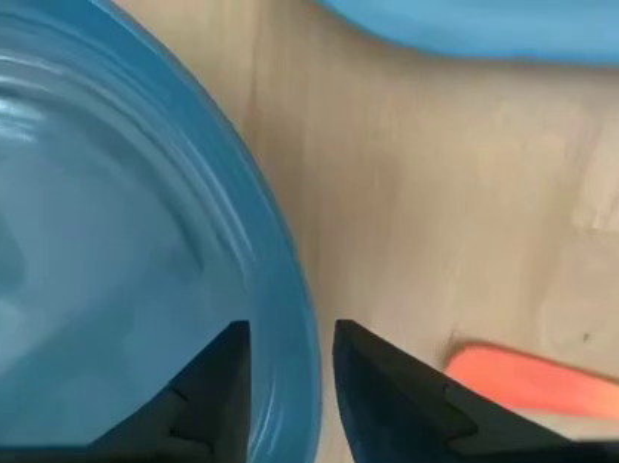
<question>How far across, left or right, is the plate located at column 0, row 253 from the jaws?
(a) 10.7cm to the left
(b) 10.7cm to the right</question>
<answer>a</answer>
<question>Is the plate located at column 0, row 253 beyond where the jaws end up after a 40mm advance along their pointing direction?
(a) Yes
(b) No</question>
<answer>a</answer>
